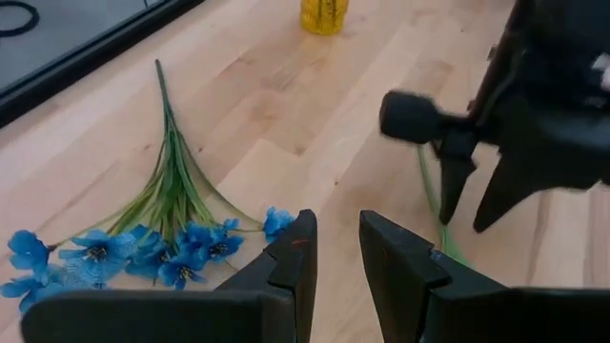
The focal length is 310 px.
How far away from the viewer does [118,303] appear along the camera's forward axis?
3.5 centimetres

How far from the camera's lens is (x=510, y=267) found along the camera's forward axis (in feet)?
0.908

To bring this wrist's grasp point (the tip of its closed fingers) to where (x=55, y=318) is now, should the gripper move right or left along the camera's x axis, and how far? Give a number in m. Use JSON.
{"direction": "left", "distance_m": 0.040}

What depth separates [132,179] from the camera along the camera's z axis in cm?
28.1

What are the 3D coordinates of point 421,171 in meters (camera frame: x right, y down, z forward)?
(0.119, -0.003, 0.322)

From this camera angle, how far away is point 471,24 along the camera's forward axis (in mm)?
487

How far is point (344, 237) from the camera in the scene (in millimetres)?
274

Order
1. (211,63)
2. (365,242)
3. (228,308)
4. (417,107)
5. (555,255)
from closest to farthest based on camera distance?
(228,308) < (365,242) < (417,107) < (555,255) < (211,63)

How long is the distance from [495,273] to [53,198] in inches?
15.43

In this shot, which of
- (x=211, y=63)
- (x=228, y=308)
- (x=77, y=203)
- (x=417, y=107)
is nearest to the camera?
(x=228, y=308)

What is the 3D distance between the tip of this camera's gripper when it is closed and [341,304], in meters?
0.160

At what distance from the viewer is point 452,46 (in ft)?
1.474

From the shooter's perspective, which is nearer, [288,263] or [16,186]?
[288,263]

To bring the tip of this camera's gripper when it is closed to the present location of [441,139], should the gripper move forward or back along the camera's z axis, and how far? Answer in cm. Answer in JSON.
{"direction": "forward", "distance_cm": 11.9}

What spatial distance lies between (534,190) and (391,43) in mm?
299

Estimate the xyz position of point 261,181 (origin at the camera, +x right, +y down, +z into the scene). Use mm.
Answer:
(-44, 7, 295)

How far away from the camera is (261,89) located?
0.359 metres

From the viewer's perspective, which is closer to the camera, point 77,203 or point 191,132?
point 77,203

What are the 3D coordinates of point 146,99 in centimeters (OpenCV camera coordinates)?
(-17.5, -8.1, 33.2)

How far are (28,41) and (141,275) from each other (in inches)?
81.95

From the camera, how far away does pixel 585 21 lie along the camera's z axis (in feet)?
0.454

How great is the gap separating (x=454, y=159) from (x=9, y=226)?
0.357 m

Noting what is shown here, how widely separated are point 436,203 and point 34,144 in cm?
39.0

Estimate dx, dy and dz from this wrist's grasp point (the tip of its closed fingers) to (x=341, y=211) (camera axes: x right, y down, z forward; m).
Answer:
(0.021, 0.015, 0.178)

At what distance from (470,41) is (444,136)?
1.063ft

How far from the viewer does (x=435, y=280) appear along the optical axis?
0.060 m
